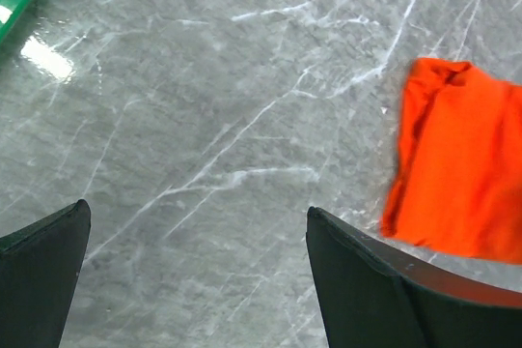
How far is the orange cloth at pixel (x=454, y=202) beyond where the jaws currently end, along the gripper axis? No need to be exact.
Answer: 17 centimetres.
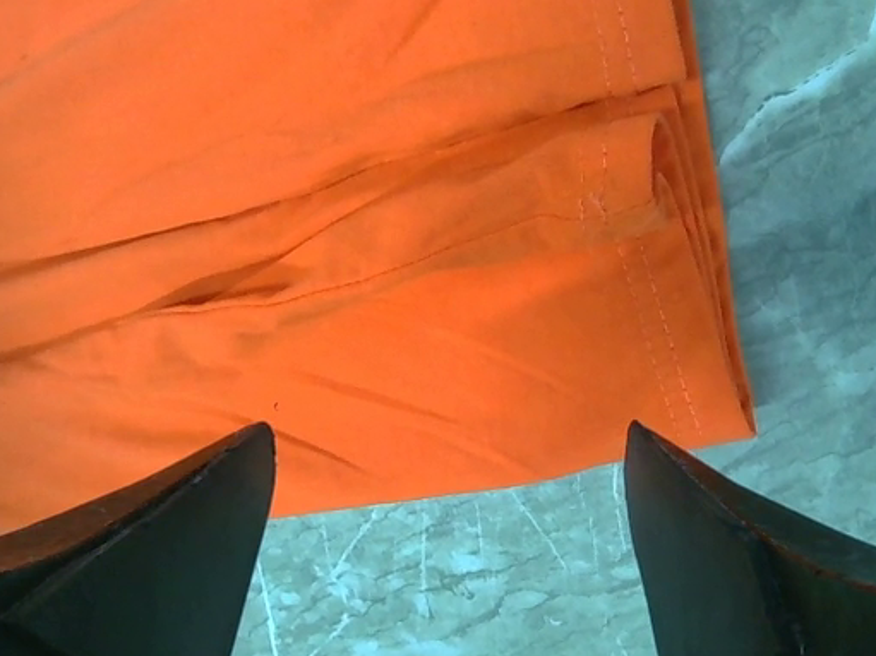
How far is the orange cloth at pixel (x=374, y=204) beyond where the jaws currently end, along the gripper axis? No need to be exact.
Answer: 8 centimetres.
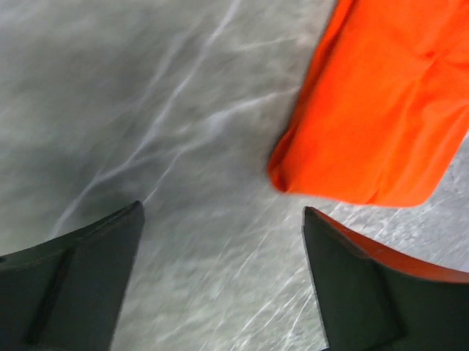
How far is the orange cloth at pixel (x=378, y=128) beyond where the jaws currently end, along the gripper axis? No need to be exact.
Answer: 7 centimetres.
